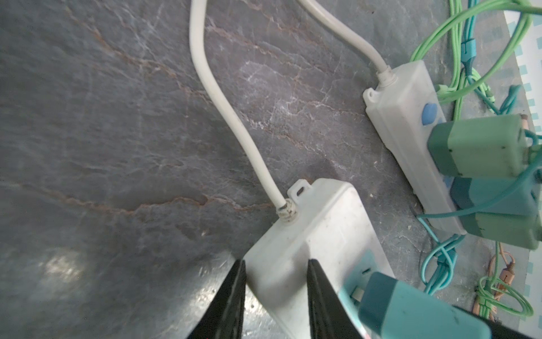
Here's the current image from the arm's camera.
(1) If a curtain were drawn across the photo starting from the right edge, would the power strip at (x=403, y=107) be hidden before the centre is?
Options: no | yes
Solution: yes
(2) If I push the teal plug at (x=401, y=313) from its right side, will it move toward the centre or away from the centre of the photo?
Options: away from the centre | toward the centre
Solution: toward the centre
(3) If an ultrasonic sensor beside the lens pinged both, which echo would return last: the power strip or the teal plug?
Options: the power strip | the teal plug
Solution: the power strip
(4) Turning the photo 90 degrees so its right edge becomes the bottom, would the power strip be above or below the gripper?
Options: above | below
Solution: below
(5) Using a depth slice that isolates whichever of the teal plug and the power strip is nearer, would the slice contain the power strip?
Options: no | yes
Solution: no
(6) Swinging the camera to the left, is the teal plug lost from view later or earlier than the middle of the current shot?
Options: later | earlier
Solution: earlier
